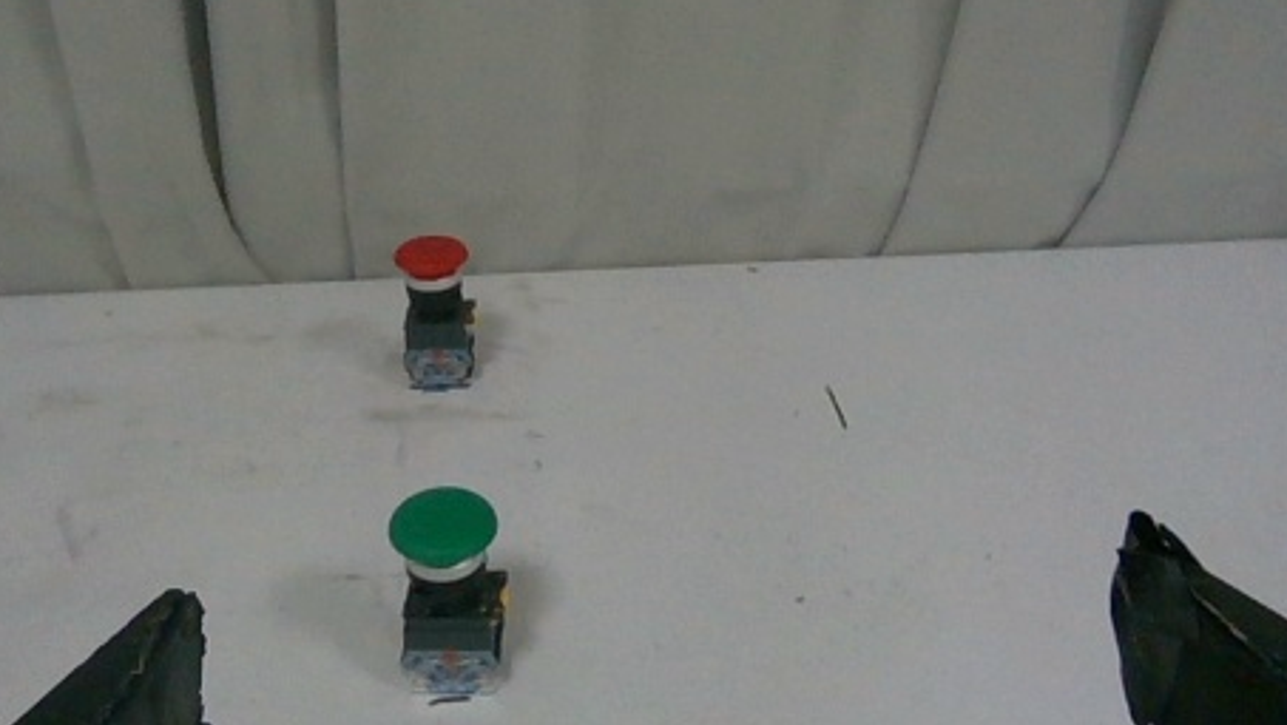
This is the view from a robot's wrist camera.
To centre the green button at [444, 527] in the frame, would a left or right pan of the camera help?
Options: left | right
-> left
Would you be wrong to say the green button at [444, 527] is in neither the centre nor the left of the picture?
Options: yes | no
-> yes
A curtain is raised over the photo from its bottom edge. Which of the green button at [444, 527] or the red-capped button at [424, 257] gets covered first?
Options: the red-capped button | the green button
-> the green button
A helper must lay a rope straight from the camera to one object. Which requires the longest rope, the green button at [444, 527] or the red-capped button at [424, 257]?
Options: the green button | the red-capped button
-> the red-capped button
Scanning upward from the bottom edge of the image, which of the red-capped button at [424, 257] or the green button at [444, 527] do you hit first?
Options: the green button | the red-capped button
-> the green button
